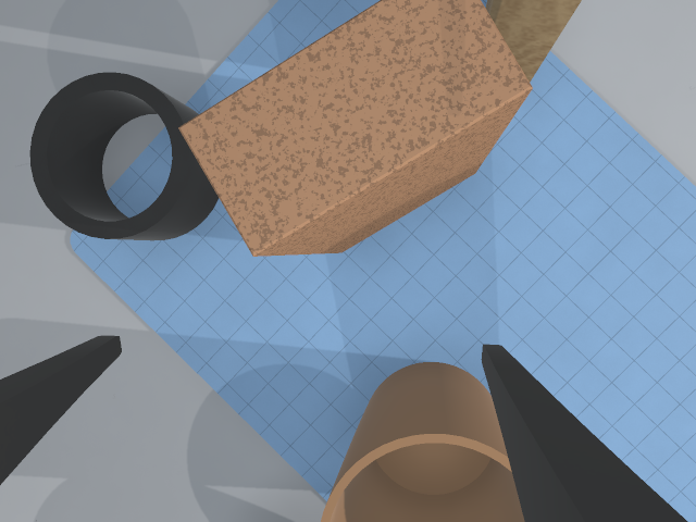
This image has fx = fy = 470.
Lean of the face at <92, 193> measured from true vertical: 0 deg
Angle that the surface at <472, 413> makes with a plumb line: 0 deg
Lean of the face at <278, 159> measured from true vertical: 90 deg
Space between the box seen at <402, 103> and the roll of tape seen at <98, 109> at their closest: 5.7cm
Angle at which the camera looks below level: 81 deg
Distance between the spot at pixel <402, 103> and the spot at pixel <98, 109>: 24.2cm
